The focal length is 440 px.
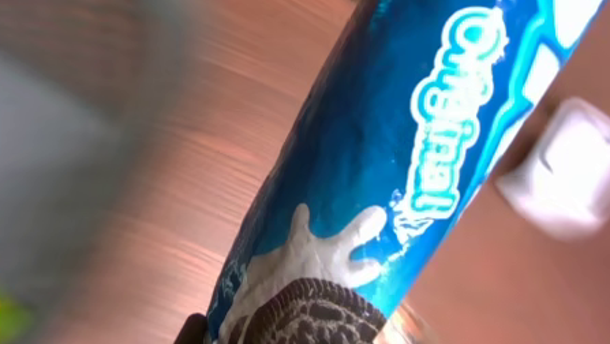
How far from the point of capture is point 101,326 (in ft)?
1.411

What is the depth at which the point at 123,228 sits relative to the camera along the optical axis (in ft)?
1.497

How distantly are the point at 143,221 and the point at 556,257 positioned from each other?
1.781ft

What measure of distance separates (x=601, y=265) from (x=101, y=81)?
70.2cm

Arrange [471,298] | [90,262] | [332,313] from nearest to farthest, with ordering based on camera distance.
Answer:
[332,313], [90,262], [471,298]

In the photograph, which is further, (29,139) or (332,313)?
(29,139)

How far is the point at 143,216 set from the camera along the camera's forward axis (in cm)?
46.6

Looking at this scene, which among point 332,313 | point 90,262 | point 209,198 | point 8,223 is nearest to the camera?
point 332,313

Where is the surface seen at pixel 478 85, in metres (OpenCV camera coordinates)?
(0.025, -0.013, 0.068)

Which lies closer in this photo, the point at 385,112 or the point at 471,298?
the point at 385,112

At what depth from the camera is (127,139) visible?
477mm

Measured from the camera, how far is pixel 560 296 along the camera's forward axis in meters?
0.618

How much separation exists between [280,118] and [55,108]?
0.249 metres

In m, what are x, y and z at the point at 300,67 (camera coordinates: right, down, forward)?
(-0.007, -0.131, 0.564)

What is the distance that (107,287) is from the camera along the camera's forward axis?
1.441ft

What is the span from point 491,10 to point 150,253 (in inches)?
17.77

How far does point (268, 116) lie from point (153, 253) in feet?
0.680

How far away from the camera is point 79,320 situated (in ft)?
1.394

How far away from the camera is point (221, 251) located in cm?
48.3

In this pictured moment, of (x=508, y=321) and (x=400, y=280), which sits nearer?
(x=400, y=280)

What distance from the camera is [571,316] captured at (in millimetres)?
617

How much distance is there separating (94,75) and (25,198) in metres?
0.157

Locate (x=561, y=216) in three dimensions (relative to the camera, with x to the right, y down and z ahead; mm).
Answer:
(316, 56, 576)
